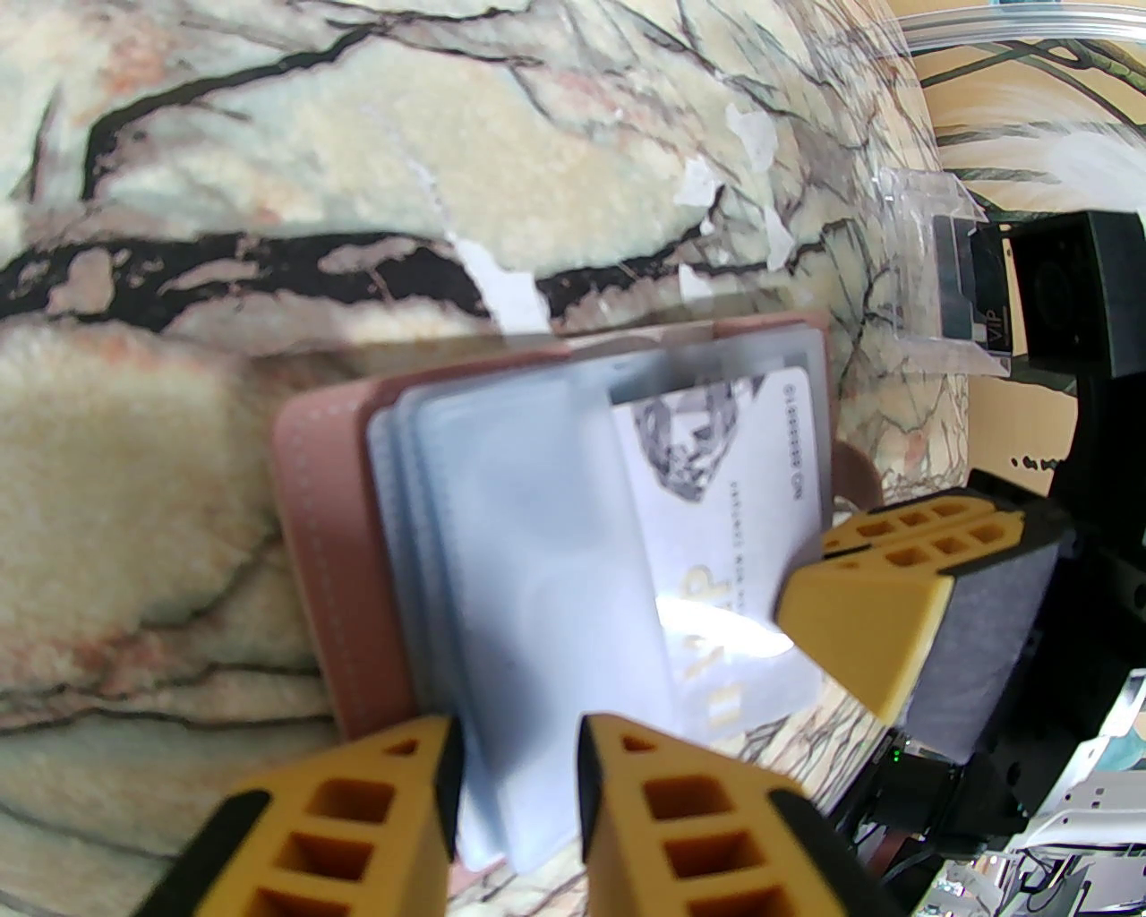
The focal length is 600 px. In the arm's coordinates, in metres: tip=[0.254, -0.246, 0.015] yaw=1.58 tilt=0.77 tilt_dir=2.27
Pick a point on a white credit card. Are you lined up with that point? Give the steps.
White credit card: pixel (722, 459)
Spot straight below the gripper: (482, 714)
Offset right in the picture ≈ 0.056 m
Offset up in the picture ≈ 0.041 m
Picture right, in the arm's axes = (cos(yaw), sin(yaw)) = (cos(1.58), sin(1.58)) = (-0.009, 1.000)
Picture up, in the arm's axes = (-sin(yaw), cos(yaw)) = (-1.000, -0.009)
Move = offset right · picture right + offset up · picture up = 0.056 · (-0.009, 1.000) + 0.041 · (-1.000, -0.009) = (-0.042, 0.056) m
Goal = tip + move = (0.254, -0.246) + (-0.042, 0.056) = (0.212, -0.190) m
Length of the move = √((-0.042)² + 0.056²) = 0.070 m
Lined up (within 0.02 m)? 0.070 ≥ 0.02, so no
